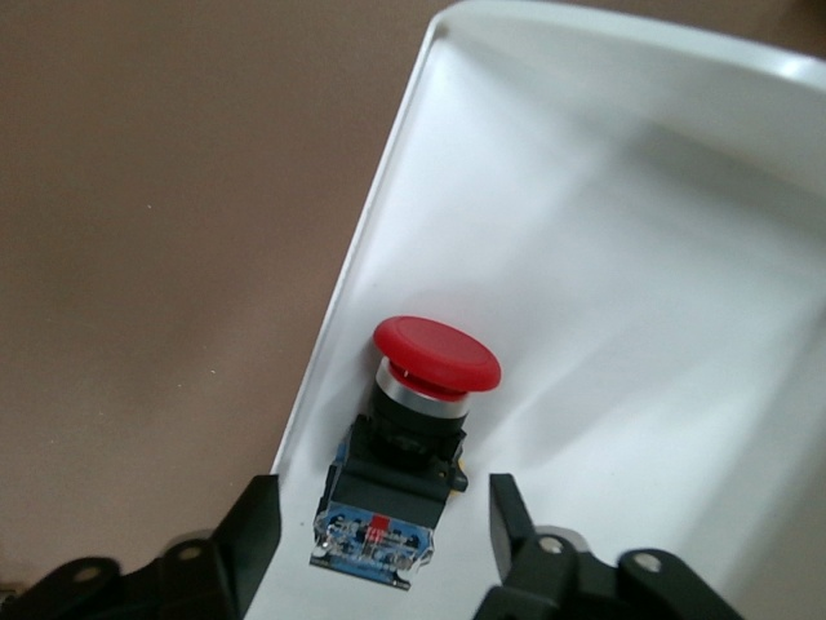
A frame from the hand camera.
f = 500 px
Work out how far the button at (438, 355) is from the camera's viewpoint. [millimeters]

It's 140 mm away.

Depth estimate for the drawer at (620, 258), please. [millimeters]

Somewhere near 158 mm.

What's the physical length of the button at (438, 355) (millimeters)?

About 37 mm, I think.

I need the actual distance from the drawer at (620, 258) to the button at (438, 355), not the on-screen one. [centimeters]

They're about 6.8 cm apart.

